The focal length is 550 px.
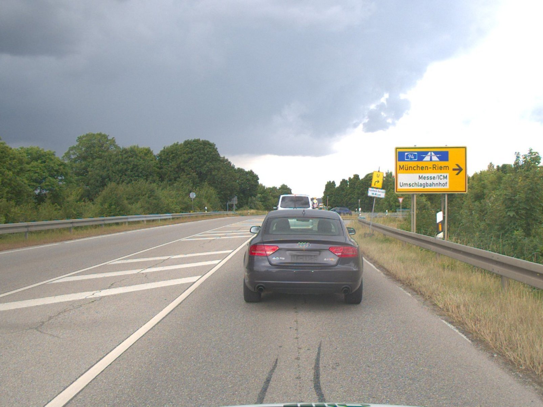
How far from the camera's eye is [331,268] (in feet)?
24.3

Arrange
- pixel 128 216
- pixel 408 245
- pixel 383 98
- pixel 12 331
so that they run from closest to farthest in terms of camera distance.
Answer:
pixel 12 331
pixel 408 245
pixel 383 98
pixel 128 216

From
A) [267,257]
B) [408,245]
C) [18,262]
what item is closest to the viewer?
[267,257]

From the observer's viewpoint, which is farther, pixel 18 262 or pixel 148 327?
pixel 18 262

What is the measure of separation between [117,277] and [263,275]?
4841 mm

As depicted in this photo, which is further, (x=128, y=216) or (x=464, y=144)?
(x=128, y=216)

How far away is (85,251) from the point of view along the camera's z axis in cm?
1689

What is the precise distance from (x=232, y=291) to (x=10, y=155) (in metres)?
60.7

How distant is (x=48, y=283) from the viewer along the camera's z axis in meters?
10.4

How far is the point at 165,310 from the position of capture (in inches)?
310

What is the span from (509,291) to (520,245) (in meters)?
4.81

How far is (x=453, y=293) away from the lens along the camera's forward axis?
27.1 feet

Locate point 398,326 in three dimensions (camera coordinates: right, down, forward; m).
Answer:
(1.59, 1.47, 6.79)

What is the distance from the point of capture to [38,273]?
11719mm

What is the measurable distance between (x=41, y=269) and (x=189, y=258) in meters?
3.92

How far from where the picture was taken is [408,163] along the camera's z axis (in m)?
18.2

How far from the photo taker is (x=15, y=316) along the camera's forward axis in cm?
742

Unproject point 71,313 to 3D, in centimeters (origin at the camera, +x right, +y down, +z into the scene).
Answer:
(-275, 144, 770)

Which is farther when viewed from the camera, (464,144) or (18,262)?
(464,144)

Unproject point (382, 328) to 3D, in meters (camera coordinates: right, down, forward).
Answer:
(1.40, 1.49, 6.81)

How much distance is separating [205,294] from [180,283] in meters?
1.33

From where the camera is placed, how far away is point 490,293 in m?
7.76

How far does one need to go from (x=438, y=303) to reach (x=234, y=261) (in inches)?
287
